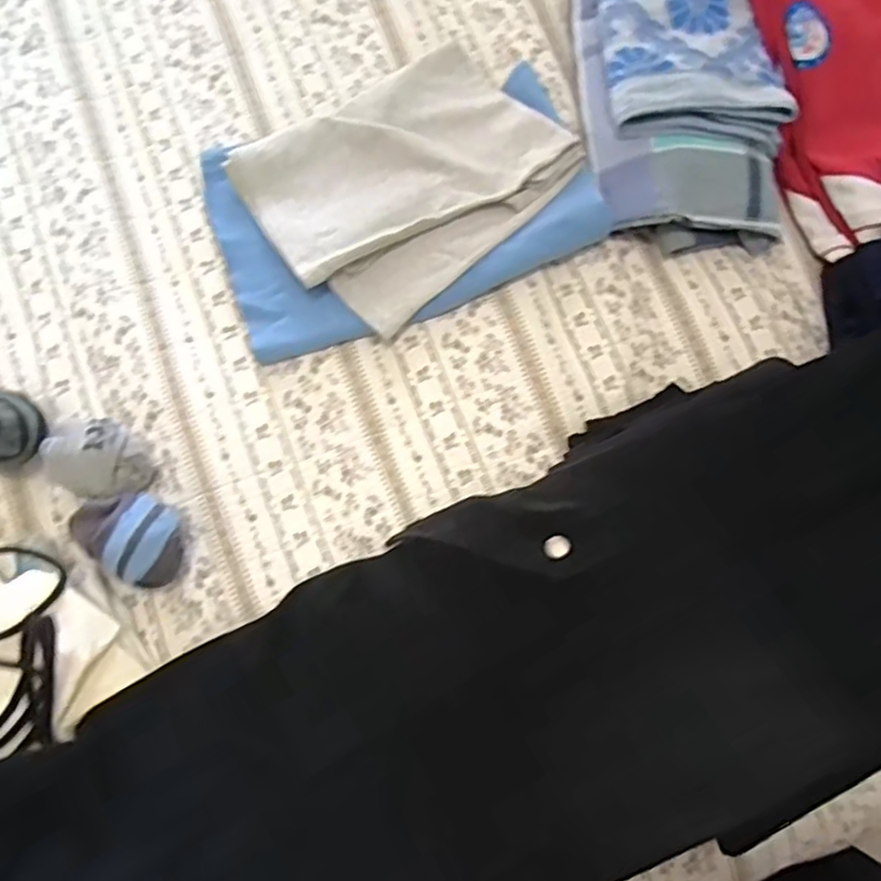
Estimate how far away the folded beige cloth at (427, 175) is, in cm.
60.8
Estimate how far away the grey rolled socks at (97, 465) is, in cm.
54.7
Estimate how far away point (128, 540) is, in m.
0.506
